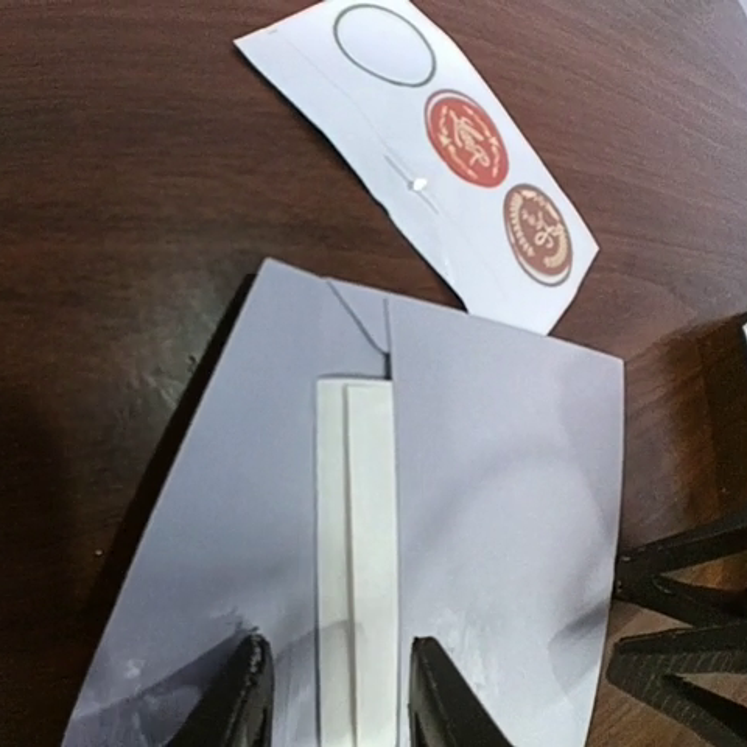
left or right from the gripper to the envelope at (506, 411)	right
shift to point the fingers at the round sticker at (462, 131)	right by 3.5 cm; up by 9.8 cm
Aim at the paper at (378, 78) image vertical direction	up
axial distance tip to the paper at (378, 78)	8.7 cm
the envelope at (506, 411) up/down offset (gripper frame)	up by 2.6 cm
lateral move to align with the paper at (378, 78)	right by 1.0 cm
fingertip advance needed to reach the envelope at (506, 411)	5.8 cm
